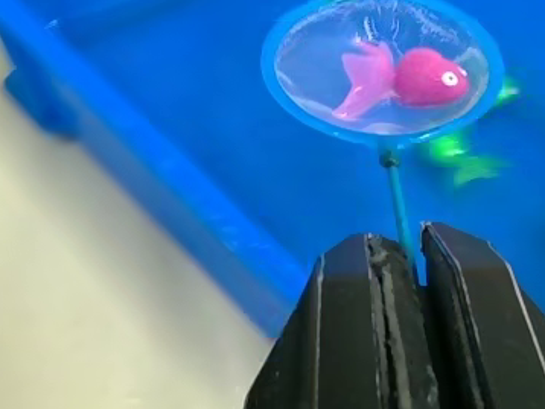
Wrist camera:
the pink fish at column 410, row 75 depth from viewpoint: 20.0 cm.
point column 331, row 266 depth from viewpoint: 7.7 cm.
point column 29, row 93 depth from viewpoint: 28.5 cm.
point column 346, row 298 depth from viewpoint: 6.9 cm.
point column 84, row 295 depth from viewpoint: 25.4 cm.
point column 372, row 298 depth from viewpoint: 6.9 cm.
